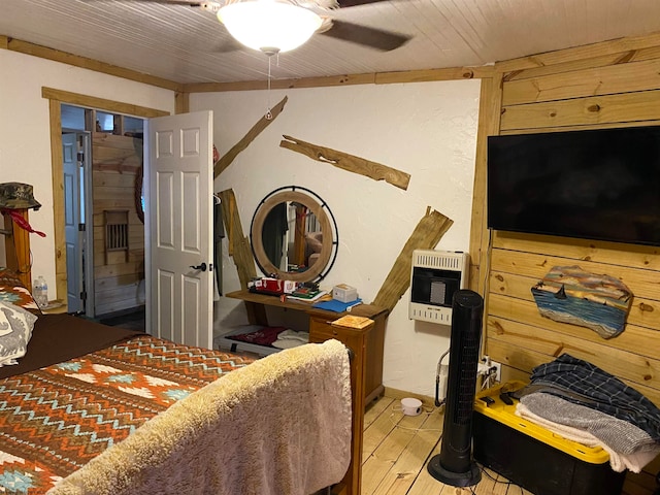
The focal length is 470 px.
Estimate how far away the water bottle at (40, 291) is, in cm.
303.5
